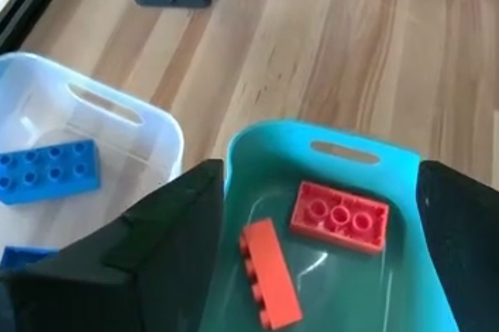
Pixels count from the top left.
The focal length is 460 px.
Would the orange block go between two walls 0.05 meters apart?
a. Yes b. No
a
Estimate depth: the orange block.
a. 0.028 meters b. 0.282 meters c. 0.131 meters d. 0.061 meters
b
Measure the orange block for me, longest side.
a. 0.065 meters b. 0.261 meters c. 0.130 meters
a
